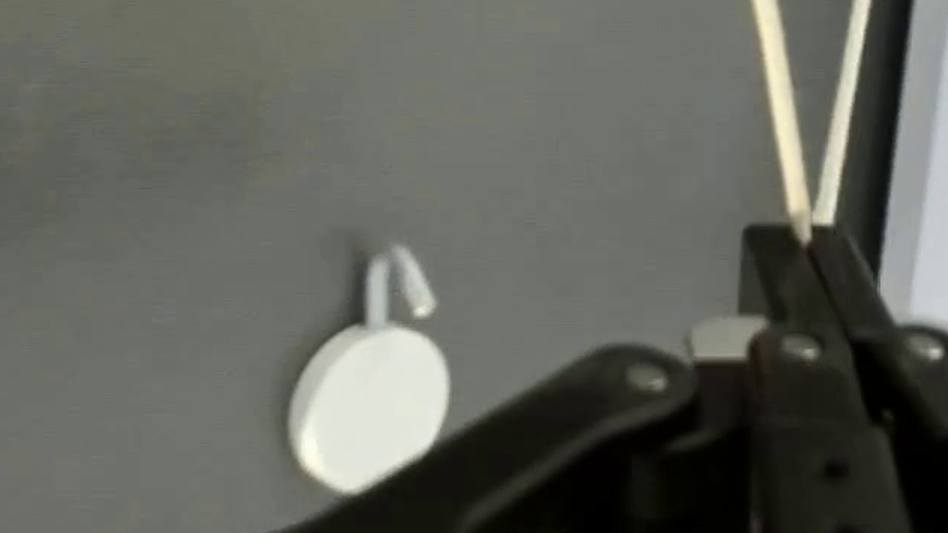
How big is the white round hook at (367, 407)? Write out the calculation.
Actual span ≈ 4.2 cm
Edges: (323, 484), (433, 296)
Span in pixels = √((433 − 323)² + (484 − 296)²) = 218 px
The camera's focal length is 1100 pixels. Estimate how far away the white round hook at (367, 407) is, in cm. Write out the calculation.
Depth = focal length × actual span ÷ span in pixels = 1100 × 4.2 ÷ 218 = 21.2 cm
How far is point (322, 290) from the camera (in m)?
0.21
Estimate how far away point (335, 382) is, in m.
0.21
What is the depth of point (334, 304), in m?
0.21
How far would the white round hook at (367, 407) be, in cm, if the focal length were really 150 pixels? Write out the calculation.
Depth = focal length × actual span ÷ span in pixels = 150 × 4.2 ÷ 218 = 2.9 cm
